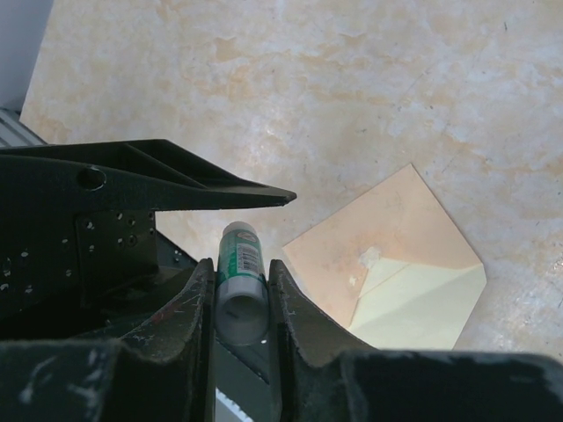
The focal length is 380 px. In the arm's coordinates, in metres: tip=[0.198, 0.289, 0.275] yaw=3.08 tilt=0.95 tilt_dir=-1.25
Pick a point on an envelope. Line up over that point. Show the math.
Envelope: at (390, 270)
Going straight down, the gripper lands at: (367, 231)
Error right in the picture ≈ 0.021 m
Error up in the picture ≈ -0.038 m
Picture right, in the arm's axes = (cos(yaw), sin(yaw)) = (cos(3.08), sin(3.08)) = (-0.998, 0.062)
Picture up, in the arm's axes = (-sin(yaw), cos(yaw)) = (-0.062, -0.998)
Move = error right × picture right + error up × picture up = 0.021 × (-0.998, 0.062) + (-0.038) × (-0.062, -0.998) = (-0.019, 0.039) m
Goal = tip + move = (0.198, 0.289) + (-0.019, 0.039) = (0.179, 0.328) m
Distance to move = √((-0.019)² + 0.039²) = 0.043 m
Lined up before moving (within 0.02 m)? 0.043 ≥ 0.02, so no
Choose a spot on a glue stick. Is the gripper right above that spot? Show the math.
Glue stick: at (242, 311)
Going straight down, the gripper lands at: (367, 231)
Error right in the picture ≈ 0.012 m, ignoring height (the point only appears left of the landing spot because of the viewpoint)
Error up in the picture ≈ -0.010 m
Picture right, in the arm's axes = (cos(yaw), sin(yaw)) = (cos(3.08), sin(3.08)) = (-0.998, 0.062)
Picture up, in the arm's axes = (-sin(yaw), cos(yaw)) = (-0.062, -0.998)
Move = error right × picture right + error up × picture up = 0.012 × (-0.998, 0.062) + (-0.010) × (-0.062, -0.998) = (-0.011, 0.011) m
Goal = tip + move = (0.198, 0.289) + (-0.011, 0.011) = (0.187, 0.300) m
Distance to move = √((-0.011)² + 0.011²) = 0.016 m
Lined up (within 0.02 m)? 0.016 < 0.02, so yes
